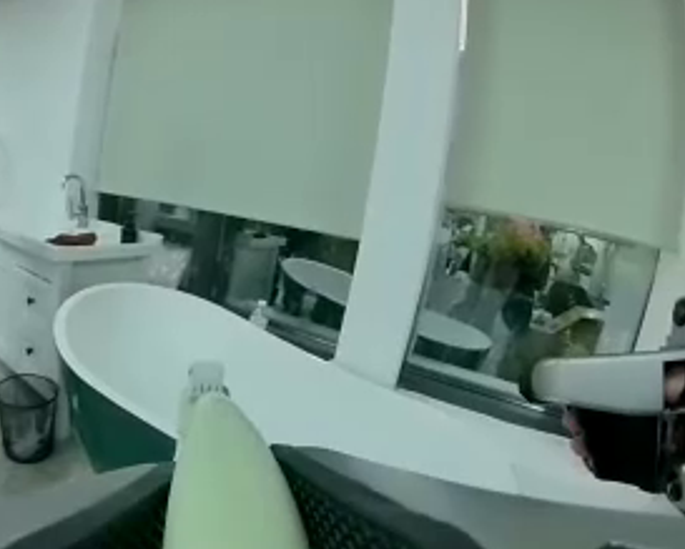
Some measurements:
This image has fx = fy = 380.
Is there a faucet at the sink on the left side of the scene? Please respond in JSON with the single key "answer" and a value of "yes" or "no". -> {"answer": "yes"}
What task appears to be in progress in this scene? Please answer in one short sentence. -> Some work at the bathtub, possibly cleaning it, appears to be in progress.
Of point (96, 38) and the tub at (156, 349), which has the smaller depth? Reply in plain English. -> The tub at (156, 349) sits closer.
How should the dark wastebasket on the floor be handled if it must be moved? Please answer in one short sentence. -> It should be gripped gently by its rim and kept upright so that nothing spills out.
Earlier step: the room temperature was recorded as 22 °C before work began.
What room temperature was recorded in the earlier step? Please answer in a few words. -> 22 °C
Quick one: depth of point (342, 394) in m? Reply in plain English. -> The camera is 1.19 meters from point (342, 394).
